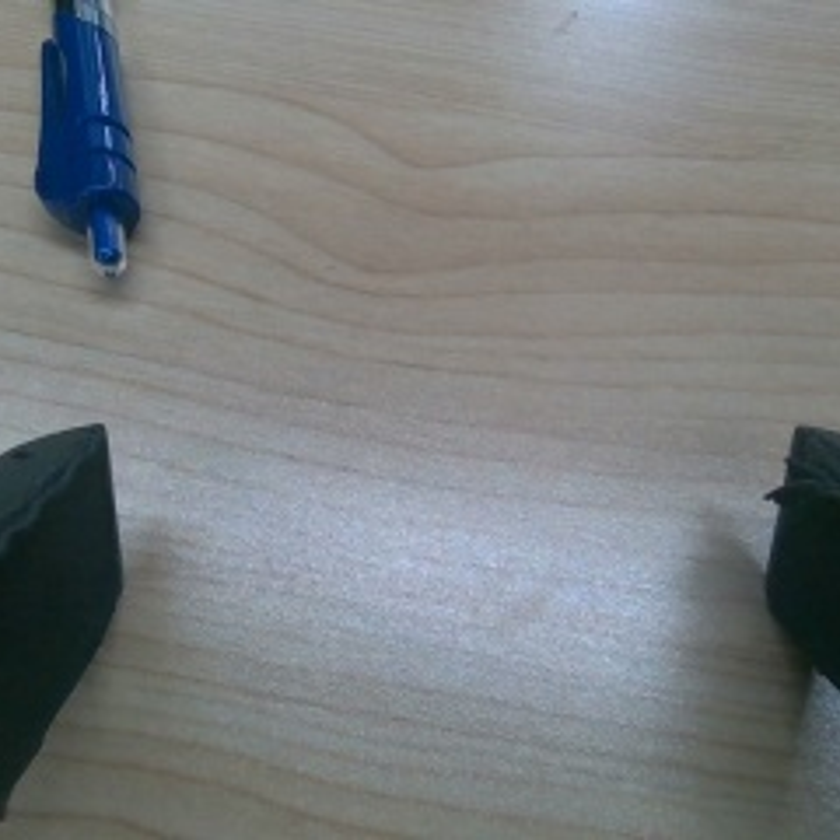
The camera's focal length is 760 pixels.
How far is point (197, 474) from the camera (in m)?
0.109
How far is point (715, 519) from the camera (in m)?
0.106
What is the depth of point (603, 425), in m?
0.113
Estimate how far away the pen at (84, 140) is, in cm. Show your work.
Real size: about 1.5 cm
Opposite edges: (40, 140), (131, 140)
Apparent size = 131 - 40 = 91 px
Distance from the camera = focal length * real size / apparent size = 760 * 1.5 / 91 = 12.5 cm
